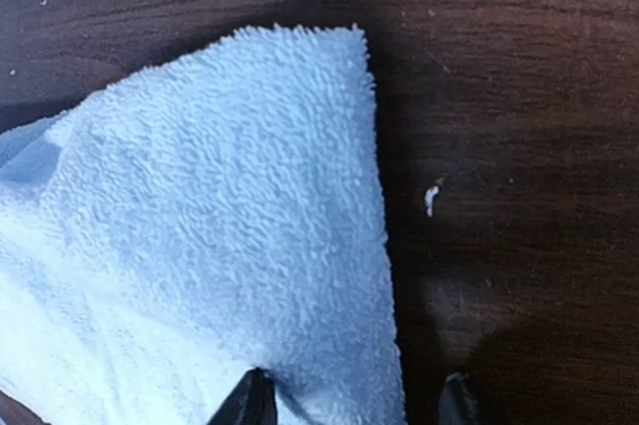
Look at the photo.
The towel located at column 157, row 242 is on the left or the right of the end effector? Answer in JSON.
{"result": "left"}
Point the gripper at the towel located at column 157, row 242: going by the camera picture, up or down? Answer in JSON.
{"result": "up"}
